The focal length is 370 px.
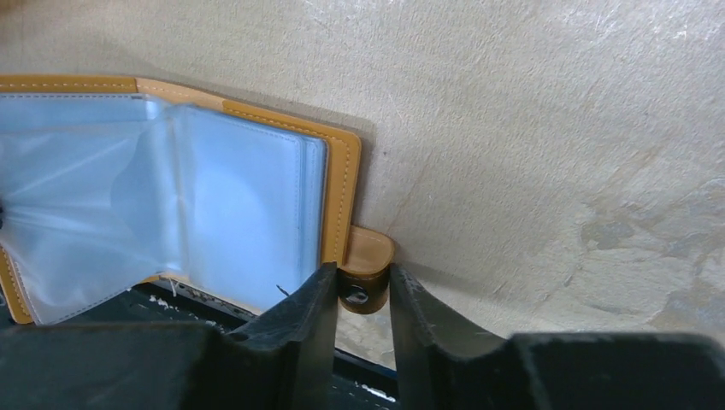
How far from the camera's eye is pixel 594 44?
0.358 feet

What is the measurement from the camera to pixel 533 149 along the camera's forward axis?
0.126 meters

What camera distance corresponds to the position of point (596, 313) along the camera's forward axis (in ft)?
0.467

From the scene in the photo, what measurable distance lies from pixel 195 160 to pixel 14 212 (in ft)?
0.216

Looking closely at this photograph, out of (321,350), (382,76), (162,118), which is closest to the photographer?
(321,350)

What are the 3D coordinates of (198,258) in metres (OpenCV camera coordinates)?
(-0.083, 0.023, 0.181)

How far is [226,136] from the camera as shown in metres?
0.148

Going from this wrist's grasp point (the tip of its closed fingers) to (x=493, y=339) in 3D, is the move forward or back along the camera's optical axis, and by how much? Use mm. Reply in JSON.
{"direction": "back", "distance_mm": 75}

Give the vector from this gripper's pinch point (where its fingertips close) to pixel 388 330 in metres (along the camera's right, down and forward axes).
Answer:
(0.011, 0.031, 0.029)

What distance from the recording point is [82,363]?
3.1 cm

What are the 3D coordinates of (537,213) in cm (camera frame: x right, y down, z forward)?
(6.1, 0.1, 13.4)

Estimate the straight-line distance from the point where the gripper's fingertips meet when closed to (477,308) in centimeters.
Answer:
5.1

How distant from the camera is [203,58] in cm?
15.0

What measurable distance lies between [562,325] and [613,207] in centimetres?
5.3

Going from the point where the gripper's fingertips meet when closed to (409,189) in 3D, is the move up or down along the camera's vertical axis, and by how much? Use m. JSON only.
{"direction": "up", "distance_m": 0.034}

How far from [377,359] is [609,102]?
0.149 metres

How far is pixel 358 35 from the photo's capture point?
0.421ft

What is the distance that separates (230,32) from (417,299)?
0.122 metres

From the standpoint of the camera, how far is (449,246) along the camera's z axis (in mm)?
150

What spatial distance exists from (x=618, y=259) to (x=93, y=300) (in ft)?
0.710

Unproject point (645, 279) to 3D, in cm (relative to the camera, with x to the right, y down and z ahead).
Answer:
(9.9, 2.5, 13.1)

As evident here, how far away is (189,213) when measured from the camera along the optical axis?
0.171 meters

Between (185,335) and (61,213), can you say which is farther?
(61,213)

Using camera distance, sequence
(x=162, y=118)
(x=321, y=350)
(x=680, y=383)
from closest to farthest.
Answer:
(x=680, y=383) → (x=321, y=350) → (x=162, y=118)

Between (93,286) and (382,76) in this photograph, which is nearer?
(382,76)
